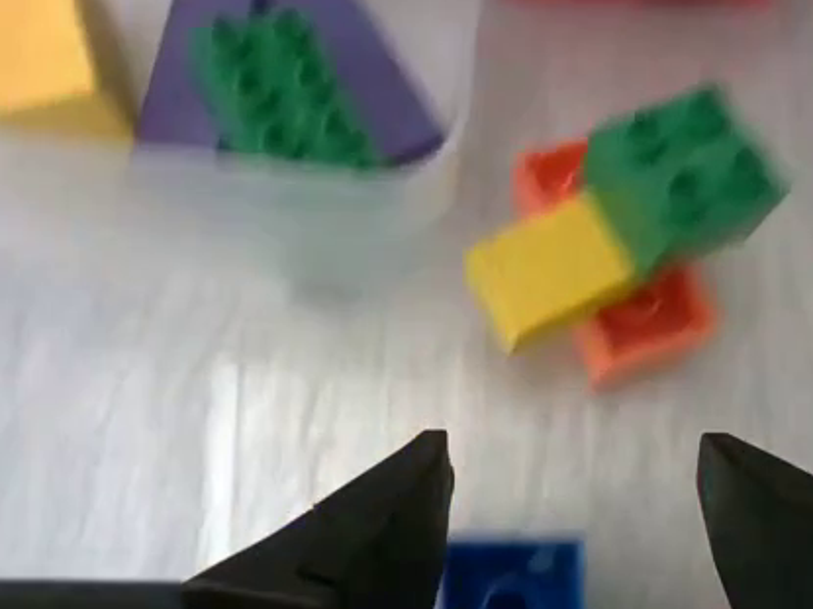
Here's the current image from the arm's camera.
1. Does nudging the green block located at <283, 112> on its right side, as the camera sees it, move it farther or closer, relative to the yellow block located at <553, 269>?
Farther.
2. If a cursor that belongs on the yellow block located at <553, 269> sat on the green block located at <283, 112> instead, which way would it be off, right or left?
Left.
